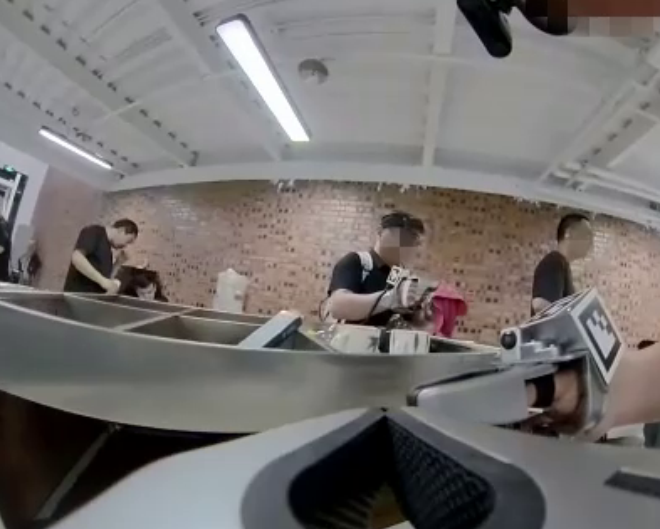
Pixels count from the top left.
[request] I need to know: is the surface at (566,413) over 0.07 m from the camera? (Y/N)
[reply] Y
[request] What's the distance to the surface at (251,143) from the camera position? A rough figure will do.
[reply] I'd say 2.9 m.
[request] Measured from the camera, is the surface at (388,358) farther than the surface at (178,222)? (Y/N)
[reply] N
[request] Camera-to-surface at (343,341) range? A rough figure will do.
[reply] Somewhere near 0.4 m.
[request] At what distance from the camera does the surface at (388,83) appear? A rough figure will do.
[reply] 1.7 m, roughly.
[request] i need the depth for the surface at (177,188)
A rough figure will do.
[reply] I'd say 3.1 m.
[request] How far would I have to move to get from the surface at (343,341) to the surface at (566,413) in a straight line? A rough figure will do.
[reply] 0.3 m
